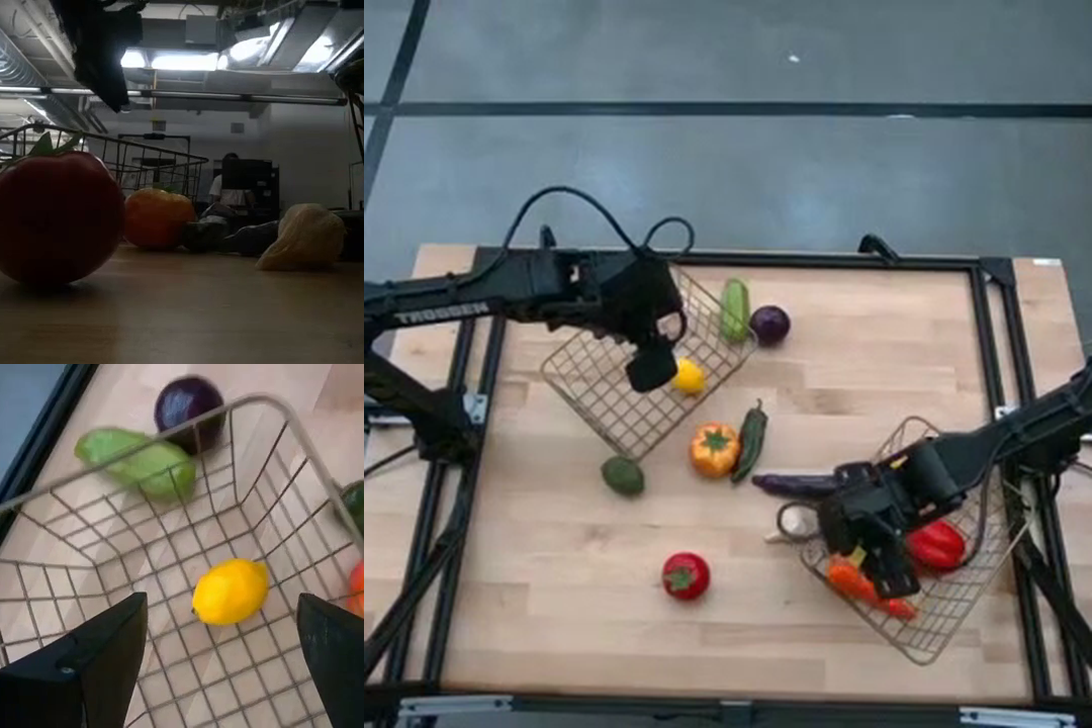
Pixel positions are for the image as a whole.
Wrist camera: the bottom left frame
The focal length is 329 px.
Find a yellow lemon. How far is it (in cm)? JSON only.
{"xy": [230, 591], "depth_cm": 26.5}
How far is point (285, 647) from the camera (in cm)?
29.9
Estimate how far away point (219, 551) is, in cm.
32.7
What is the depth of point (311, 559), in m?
0.314
